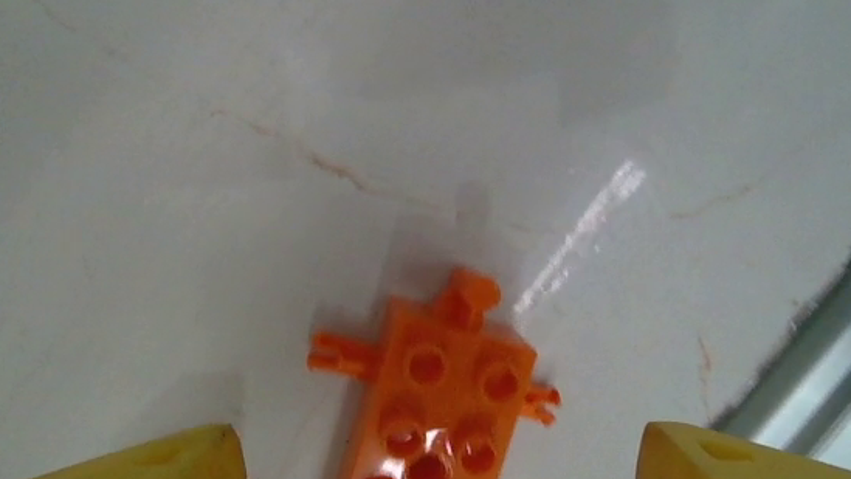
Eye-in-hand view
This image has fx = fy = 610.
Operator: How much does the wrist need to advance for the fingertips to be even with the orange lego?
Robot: 2.5 cm
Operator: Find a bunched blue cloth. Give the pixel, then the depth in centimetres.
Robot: This image doesn't seem to have a bunched blue cloth in it.
